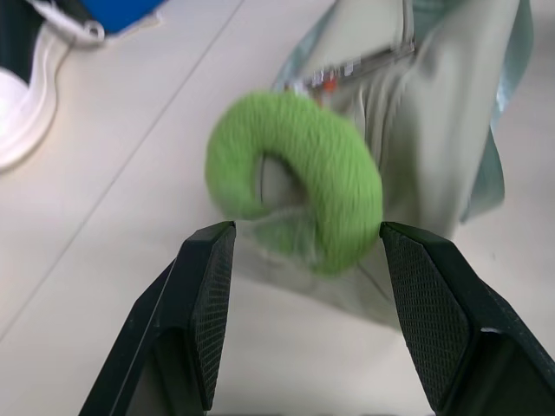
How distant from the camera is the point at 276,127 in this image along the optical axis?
9.9cm

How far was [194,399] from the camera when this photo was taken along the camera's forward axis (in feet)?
0.217

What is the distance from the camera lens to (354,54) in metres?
0.137

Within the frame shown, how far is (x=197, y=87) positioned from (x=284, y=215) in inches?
12.09

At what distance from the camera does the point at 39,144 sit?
1.203 ft

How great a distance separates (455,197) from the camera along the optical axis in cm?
11.0

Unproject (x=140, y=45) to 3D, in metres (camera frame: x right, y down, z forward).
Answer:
(-0.175, -0.209, 0.428)

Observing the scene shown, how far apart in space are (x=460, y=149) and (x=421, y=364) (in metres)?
0.068

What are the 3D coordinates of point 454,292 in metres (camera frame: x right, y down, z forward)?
(0.033, 0.016, 0.064)

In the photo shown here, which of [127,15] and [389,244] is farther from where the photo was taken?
[127,15]

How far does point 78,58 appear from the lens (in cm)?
43.6

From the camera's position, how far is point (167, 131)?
341mm

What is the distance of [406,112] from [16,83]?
40.1 cm

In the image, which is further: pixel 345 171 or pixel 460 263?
pixel 345 171

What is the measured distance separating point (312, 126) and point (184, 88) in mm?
316

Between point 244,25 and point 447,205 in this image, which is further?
point 244,25

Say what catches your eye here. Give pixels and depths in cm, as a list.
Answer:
- green plush keychain (301, 176): 9.9 cm

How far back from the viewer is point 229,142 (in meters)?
0.105
